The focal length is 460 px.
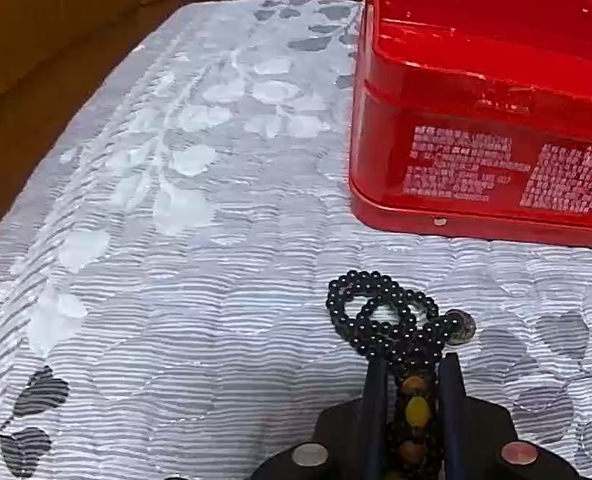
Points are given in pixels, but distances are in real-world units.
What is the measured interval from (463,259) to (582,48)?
27.1 centimetres

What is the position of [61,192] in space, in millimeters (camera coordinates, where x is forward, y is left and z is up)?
(186, 108, 21)

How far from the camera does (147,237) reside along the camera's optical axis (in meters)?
0.17

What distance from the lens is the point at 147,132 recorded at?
21.3 centimetres

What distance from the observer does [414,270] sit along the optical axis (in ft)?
0.51

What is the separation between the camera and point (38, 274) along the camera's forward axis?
15.6cm

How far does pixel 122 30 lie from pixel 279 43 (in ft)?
4.93

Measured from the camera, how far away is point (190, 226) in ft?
0.56

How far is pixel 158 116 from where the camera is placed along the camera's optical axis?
222mm

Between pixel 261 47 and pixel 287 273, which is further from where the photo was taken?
pixel 261 47

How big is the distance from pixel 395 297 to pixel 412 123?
0.182ft

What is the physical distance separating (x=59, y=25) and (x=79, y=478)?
1.59 meters

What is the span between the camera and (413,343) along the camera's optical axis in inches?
5.13

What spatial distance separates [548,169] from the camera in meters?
0.14

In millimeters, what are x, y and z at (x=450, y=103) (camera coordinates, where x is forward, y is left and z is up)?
(124, -44, 41)

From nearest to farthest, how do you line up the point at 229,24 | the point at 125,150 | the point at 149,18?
the point at 125,150
the point at 229,24
the point at 149,18

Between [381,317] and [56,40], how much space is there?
1.60 m

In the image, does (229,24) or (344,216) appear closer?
(344,216)

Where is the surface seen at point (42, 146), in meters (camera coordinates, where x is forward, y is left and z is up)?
(1.044, 0.684, 0.239)

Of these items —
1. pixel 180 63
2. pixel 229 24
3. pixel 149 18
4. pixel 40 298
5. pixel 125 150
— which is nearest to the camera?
pixel 40 298

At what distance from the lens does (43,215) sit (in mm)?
177

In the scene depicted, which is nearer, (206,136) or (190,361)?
(190,361)

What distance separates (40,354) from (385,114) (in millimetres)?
138
